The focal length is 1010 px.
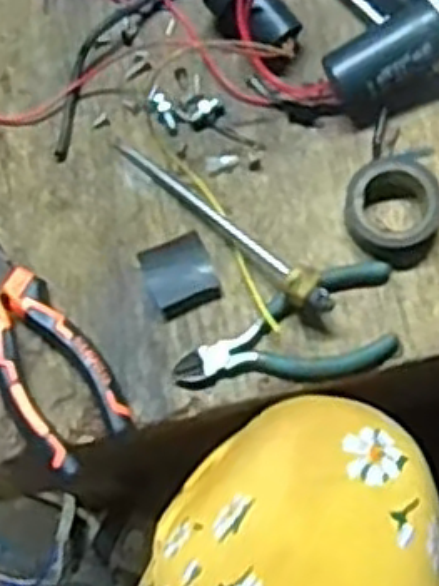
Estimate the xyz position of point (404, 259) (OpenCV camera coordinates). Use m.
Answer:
(0.097, -0.017, 0.529)

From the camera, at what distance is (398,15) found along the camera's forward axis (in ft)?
1.797

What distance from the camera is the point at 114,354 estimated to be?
527 mm

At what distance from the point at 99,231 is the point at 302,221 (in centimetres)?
11.0

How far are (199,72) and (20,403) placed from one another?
0.699 feet

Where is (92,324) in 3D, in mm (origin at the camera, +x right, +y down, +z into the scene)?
(-67, 17, 532)

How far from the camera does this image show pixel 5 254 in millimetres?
541

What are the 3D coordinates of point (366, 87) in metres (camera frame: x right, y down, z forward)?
(0.079, -0.110, 0.543)

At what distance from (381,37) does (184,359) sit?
0.658 feet

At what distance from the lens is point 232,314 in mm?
530

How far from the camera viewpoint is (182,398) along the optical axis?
1.688ft

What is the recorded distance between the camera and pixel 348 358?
20.23 inches

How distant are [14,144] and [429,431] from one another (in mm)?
393

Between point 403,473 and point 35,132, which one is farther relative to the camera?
point 35,132

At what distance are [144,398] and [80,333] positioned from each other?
0.048 metres

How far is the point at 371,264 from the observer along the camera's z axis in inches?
20.76

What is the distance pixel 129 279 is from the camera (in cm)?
53.8

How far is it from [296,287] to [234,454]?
0.090 meters

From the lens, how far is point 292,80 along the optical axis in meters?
0.569
